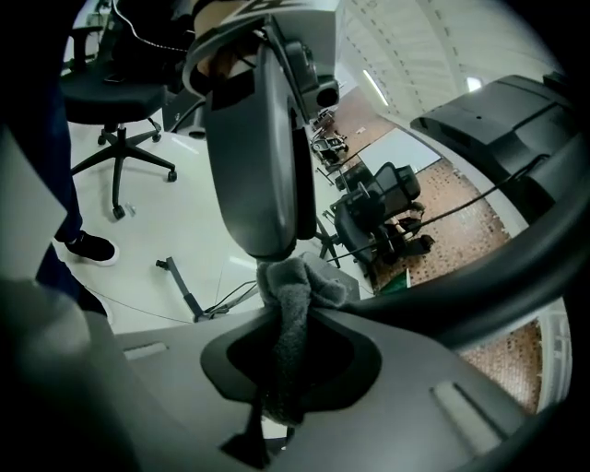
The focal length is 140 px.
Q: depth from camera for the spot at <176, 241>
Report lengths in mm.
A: 587
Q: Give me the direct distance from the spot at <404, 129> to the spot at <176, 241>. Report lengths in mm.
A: 5227
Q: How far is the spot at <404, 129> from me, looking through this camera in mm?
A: 2746
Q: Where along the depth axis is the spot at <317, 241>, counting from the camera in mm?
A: 1484
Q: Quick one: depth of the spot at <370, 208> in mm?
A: 1215
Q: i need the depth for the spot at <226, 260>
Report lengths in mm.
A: 741
